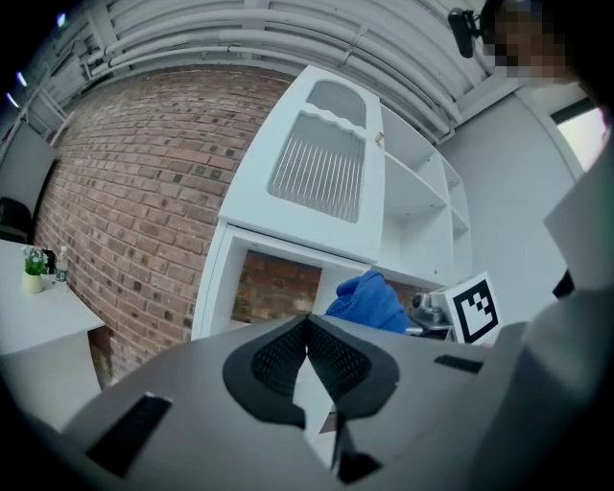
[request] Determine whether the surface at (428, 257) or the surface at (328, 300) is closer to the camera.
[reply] surface at (328, 300)
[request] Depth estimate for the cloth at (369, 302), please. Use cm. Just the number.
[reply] 12.8
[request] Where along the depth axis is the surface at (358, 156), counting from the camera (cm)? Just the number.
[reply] 30.7
